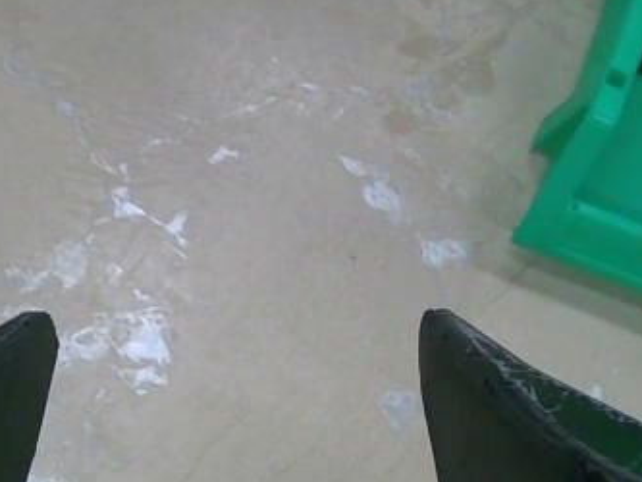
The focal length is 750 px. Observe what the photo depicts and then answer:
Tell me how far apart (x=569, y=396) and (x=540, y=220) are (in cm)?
20.7

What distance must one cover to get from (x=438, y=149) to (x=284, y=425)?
14.0cm

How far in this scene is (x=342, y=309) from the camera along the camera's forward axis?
1.081 ft

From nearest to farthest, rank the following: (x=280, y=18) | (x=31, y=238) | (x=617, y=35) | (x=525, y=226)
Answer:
(x=617, y=35)
(x=525, y=226)
(x=31, y=238)
(x=280, y=18)

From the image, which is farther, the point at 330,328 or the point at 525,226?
the point at 330,328

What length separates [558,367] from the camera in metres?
0.331

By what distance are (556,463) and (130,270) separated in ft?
0.876

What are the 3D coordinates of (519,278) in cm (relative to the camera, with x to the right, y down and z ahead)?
(8.7, 1.6, 33.6)

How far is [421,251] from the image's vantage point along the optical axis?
335 mm

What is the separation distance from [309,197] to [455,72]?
0.091 metres

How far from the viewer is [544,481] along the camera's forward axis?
8.6 cm

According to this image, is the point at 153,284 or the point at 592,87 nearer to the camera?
the point at 592,87

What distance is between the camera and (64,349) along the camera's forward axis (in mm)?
319

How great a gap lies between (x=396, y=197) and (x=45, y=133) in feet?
0.532

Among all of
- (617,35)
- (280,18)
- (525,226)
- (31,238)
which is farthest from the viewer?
(280,18)

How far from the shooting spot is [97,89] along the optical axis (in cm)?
33.9

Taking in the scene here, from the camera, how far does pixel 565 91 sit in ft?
1.155

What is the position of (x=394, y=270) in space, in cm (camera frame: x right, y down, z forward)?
(3.2, 1.3, 33.3)

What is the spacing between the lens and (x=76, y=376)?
31.8cm

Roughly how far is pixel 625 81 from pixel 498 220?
0.090m

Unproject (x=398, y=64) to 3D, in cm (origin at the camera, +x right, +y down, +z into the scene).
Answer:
(3.6, -8.2, 34.9)

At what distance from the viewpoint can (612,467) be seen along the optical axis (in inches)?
3.00

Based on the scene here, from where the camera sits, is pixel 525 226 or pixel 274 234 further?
pixel 274 234
